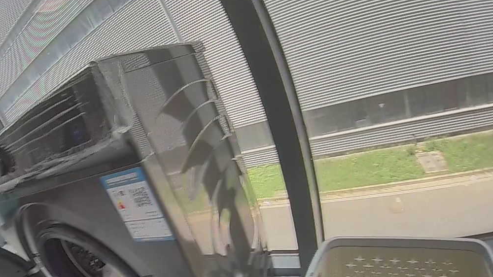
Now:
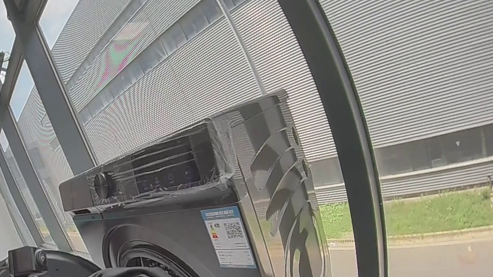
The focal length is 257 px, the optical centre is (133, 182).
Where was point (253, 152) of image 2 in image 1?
[159, 102]
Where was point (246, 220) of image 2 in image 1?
[154, 183]
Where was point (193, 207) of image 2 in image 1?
[92, 174]
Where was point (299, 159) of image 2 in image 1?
[222, 115]
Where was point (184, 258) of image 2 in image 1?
[97, 235]
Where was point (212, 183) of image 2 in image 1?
[105, 141]
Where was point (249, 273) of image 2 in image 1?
[167, 245]
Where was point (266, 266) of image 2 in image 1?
[185, 233]
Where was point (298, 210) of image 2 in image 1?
[223, 167]
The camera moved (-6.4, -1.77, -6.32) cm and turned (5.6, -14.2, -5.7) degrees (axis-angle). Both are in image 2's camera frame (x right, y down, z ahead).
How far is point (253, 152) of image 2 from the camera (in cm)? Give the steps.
In image 1: (159, 102)
Lens distortion: too large to triangulate
Depth by eye: about 37.3 cm
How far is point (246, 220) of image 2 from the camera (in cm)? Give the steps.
In image 1: (154, 183)
Lens distortion: too large to triangulate
Depth by eye: about 34.1 cm
